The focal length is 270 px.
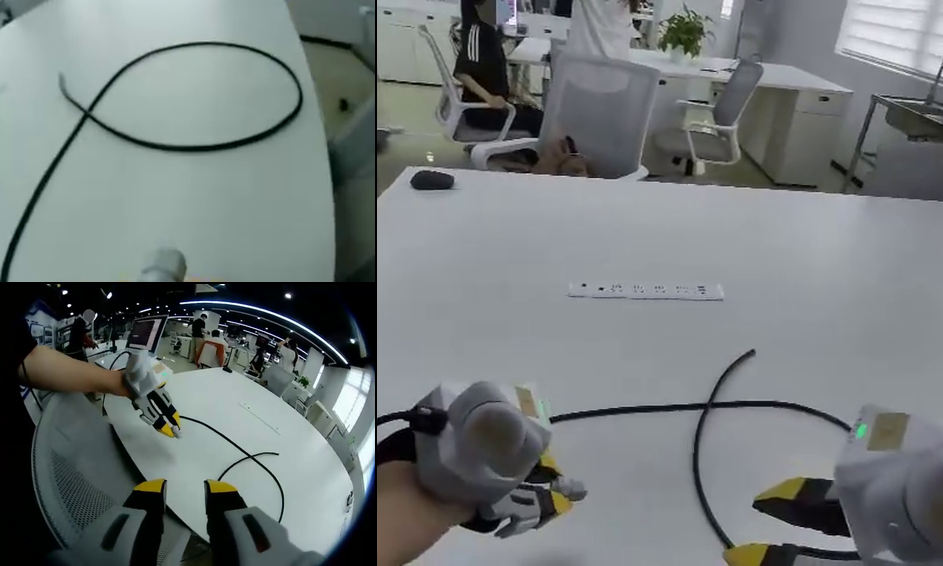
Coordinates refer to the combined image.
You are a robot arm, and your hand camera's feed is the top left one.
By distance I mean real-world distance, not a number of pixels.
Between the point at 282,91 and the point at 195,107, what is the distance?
123 millimetres

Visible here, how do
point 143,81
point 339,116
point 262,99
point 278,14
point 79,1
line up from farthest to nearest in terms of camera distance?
point 339,116 > point 79,1 > point 278,14 > point 143,81 > point 262,99

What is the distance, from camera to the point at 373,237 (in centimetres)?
18.5

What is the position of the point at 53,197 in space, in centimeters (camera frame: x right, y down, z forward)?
(-13.6, 5.6, 24.2)

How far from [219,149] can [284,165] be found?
6.9cm

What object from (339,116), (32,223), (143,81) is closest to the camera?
(32,223)

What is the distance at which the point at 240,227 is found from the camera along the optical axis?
20.8cm

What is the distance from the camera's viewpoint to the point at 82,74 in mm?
425

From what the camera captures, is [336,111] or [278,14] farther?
[336,111]

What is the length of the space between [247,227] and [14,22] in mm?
1303

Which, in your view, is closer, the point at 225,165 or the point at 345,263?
the point at 345,263

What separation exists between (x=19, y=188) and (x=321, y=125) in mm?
359

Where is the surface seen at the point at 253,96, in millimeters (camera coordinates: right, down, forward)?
(87, -59, 338)

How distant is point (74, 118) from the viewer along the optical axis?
0.34 metres

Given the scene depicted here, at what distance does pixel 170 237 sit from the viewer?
0.21 metres

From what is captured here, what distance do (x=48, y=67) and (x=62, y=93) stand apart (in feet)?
0.46

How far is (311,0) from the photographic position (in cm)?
184.9

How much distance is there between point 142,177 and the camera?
0.831 feet

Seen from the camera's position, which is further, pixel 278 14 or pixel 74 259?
pixel 278 14

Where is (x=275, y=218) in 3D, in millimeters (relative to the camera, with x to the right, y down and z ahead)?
(77, 64, 212)

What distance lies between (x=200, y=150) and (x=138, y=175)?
0.07 meters

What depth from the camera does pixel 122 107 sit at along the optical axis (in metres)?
0.34

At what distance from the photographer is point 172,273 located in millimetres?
104
